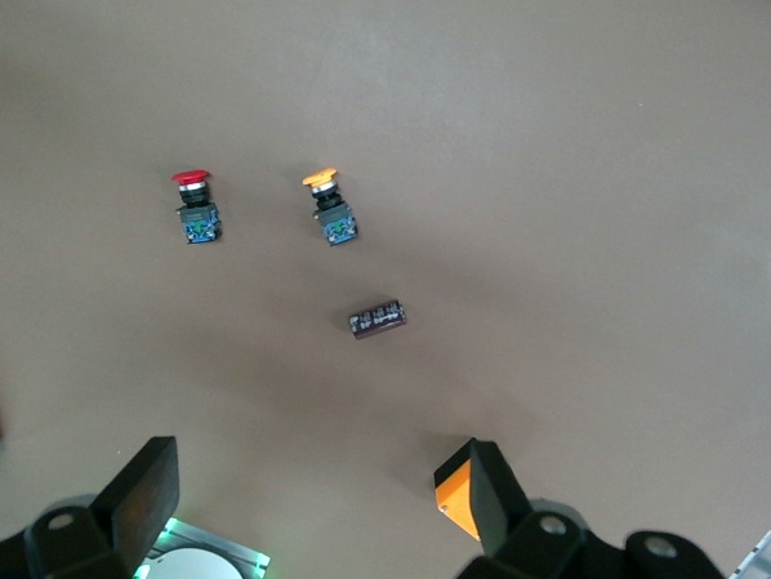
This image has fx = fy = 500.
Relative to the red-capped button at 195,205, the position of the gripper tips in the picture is lower.
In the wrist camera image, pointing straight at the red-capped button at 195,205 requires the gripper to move up.
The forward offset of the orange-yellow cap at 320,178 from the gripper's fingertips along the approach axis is 38.0 cm.
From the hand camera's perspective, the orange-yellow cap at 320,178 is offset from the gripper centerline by 11.5 cm up.
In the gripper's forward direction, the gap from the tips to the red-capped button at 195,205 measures 39.9 cm.
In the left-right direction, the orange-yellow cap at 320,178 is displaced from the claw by 2.9 cm to the left.
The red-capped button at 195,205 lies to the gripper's left.
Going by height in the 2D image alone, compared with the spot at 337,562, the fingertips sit higher.
